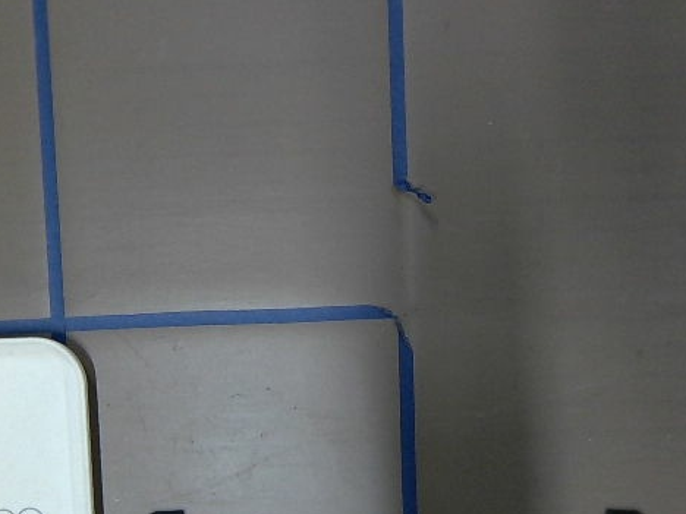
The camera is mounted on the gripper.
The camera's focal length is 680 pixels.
Distance of pixel (601, 243) from the lens? Tell me briefly. -> 458 mm.
I'd like the distance from the camera to pixel (364, 500). Tell me briefly. -> About 466 mm from the camera.
Would pixel (19, 73) be more than 200 mm from the camera in this shot? -> yes
In this photo, does pixel (682, 290) lie less than 360 mm from the point the shot was taken from? -> no
Less than 700 mm from the camera: is that where pixel (197, 330) is? -> yes
